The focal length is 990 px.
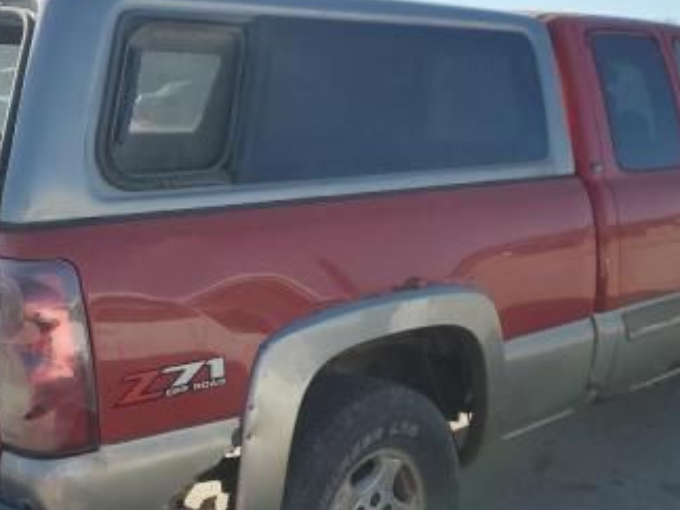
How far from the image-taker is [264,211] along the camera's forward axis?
261 centimetres

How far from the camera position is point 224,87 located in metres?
2.68

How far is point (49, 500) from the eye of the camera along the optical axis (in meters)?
2.25

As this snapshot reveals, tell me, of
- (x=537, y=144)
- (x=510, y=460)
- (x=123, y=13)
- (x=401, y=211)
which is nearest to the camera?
(x=123, y=13)

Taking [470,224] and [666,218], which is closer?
[470,224]

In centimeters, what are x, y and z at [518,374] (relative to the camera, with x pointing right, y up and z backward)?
(62, -41, -344)

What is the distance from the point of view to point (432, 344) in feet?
10.9

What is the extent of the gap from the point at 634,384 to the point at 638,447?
2.69 ft

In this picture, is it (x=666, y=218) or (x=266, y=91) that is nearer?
(x=266, y=91)

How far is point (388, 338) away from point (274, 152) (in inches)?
27.1

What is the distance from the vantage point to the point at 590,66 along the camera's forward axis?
3.84m

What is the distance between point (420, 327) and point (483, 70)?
3.36ft

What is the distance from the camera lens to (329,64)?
292cm

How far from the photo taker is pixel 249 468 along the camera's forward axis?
2.56 metres

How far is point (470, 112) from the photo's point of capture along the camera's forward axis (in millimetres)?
3399

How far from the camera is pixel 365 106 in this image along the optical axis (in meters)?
3.02

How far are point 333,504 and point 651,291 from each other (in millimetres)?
1834

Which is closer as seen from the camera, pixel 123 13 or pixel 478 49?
pixel 123 13

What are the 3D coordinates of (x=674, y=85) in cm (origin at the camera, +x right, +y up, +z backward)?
(146, 74, -433)

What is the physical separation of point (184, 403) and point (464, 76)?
1613mm

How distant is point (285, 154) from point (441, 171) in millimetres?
658

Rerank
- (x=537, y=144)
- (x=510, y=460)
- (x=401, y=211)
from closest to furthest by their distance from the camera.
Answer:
(x=401, y=211) → (x=537, y=144) → (x=510, y=460)

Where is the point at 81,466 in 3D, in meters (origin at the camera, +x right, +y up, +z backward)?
(-0.60, -0.49, -2.27)
